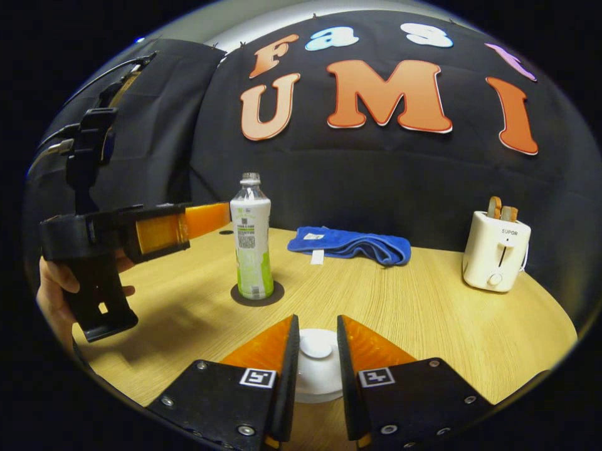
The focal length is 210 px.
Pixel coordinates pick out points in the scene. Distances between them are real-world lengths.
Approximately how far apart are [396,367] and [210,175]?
3.375 ft

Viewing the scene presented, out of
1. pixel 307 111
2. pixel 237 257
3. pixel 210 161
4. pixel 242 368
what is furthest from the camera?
pixel 210 161

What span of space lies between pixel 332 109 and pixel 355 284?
0.587 m

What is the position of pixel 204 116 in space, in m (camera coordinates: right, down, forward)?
(-0.561, -0.698, 0.879)

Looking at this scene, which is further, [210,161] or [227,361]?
[210,161]

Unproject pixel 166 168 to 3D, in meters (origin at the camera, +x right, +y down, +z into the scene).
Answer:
(-0.676, -0.326, 0.797)

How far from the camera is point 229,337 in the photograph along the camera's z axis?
0.206 metres

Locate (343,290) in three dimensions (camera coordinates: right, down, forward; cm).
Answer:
(7.4, 13.2, 33.2)

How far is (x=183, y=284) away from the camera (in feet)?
1.096

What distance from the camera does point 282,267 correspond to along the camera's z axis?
43.6 cm

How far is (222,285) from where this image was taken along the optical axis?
0.345 metres

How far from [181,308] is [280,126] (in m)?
0.697

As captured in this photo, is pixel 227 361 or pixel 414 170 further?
pixel 414 170

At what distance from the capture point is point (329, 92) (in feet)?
1.737

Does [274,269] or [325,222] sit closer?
[274,269]

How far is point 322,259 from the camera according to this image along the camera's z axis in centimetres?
48.3

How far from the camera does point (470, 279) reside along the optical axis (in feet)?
0.907

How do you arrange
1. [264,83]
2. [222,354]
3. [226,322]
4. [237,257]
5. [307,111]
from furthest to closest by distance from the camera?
[264,83] > [307,111] > [237,257] > [226,322] > [222,354]

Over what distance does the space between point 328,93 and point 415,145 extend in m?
0.351

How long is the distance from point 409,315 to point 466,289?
6.56 inches

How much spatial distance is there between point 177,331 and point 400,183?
619 mm

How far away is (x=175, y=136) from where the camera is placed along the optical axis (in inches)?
31.77

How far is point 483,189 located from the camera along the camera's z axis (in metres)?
0.359
